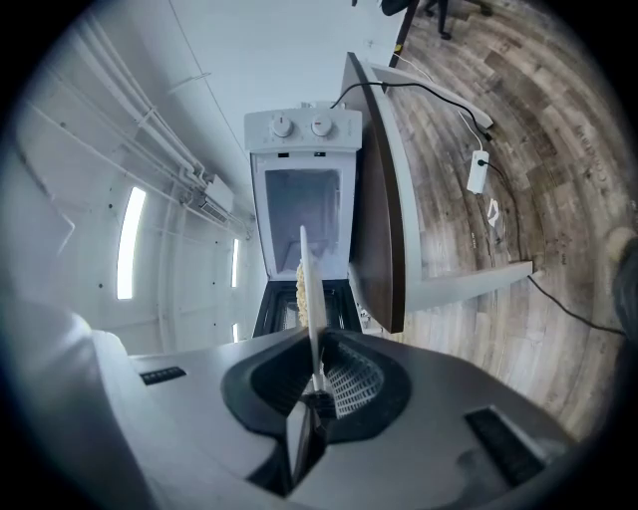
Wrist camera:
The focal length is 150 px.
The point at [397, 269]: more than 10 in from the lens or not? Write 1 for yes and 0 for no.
0

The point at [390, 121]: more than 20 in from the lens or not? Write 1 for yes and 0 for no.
0

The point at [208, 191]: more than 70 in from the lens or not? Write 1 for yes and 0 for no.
1

